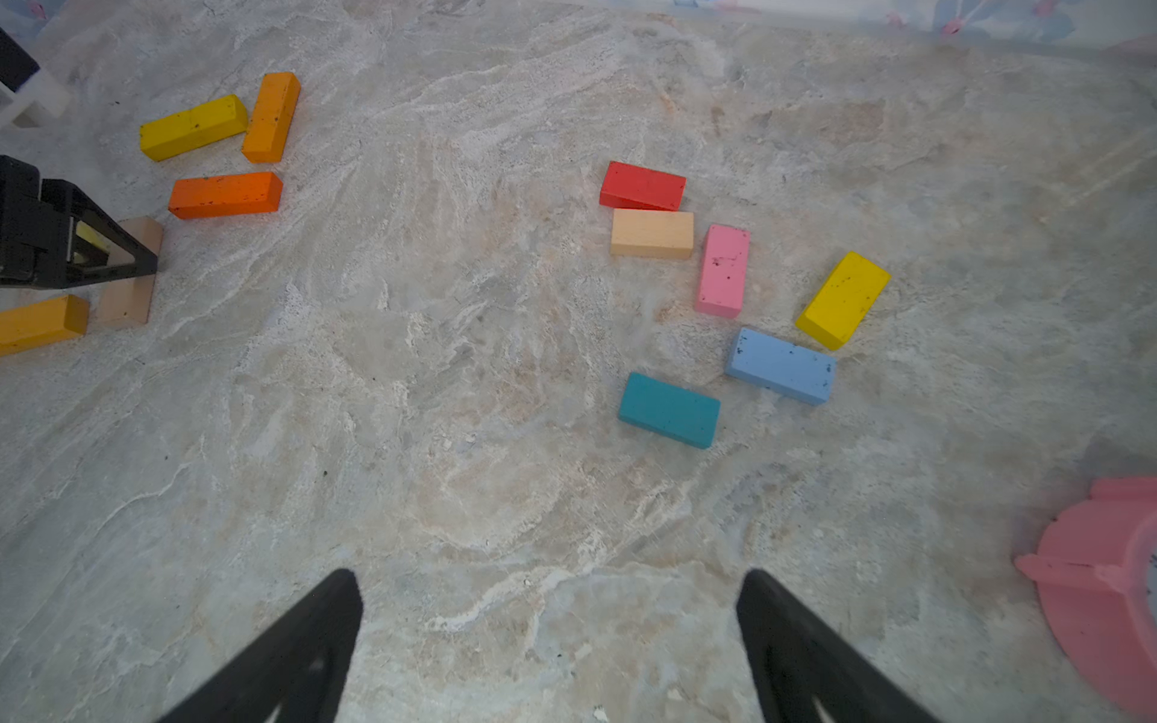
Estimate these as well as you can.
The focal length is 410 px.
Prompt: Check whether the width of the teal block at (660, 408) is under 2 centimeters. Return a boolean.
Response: false

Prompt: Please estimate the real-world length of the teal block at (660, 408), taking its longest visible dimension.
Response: 6 centimeters

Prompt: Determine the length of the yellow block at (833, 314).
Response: 7 centimeters

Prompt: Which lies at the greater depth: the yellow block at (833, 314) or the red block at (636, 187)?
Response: the red block

